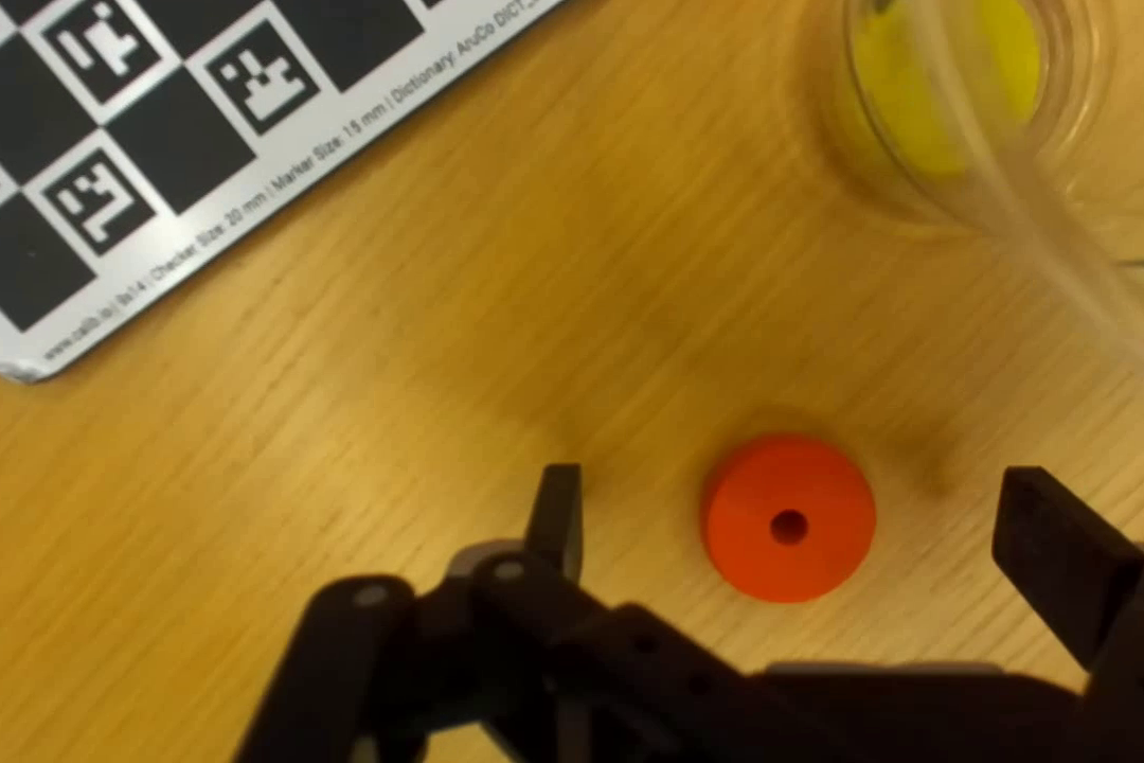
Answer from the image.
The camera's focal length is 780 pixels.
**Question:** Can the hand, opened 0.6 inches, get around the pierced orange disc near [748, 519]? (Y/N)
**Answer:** N

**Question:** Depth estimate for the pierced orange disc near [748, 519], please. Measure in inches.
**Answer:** 6.4 inches

